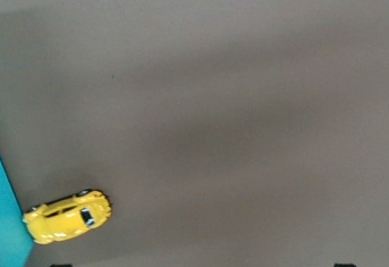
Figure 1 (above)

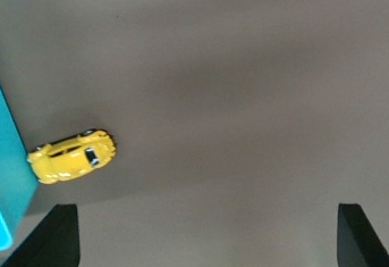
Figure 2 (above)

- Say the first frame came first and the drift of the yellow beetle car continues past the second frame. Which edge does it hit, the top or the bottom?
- The top.
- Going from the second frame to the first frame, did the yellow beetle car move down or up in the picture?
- Down.
